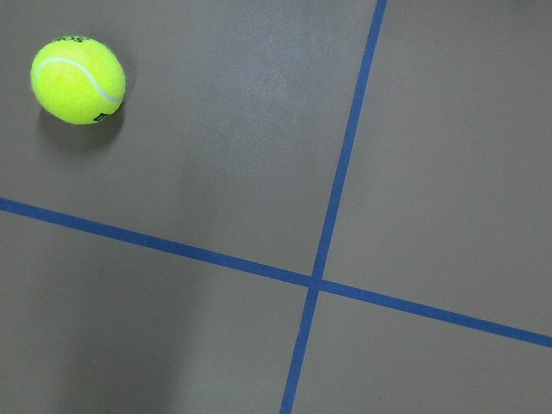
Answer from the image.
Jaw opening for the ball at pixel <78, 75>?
Looks like 6.7 centimeters.
